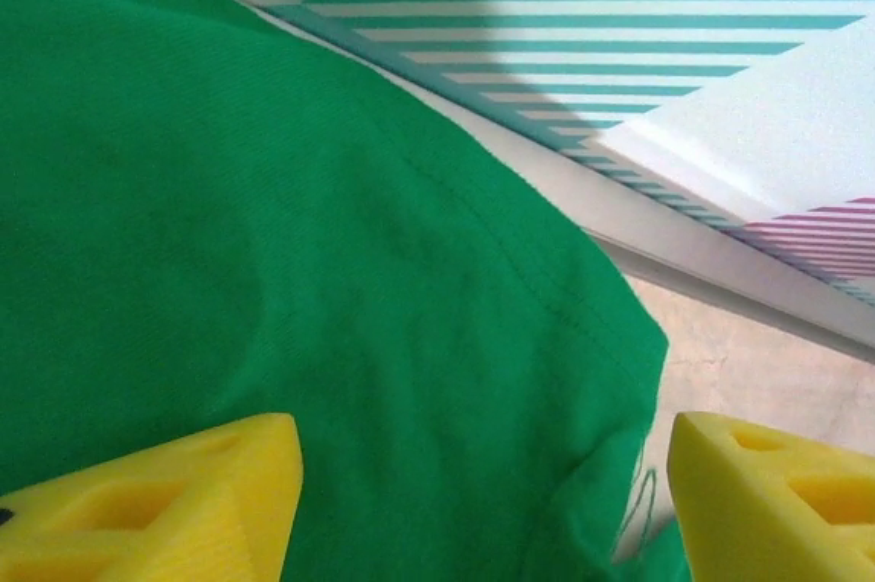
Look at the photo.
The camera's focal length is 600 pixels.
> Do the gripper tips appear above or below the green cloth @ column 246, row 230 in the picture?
below
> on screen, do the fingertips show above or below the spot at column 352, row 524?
above
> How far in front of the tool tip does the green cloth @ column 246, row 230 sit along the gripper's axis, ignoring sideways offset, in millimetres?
24 millimetres
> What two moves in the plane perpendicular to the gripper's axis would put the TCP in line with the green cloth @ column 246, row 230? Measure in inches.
left: 1.6 inches, then up: 1.0 inches
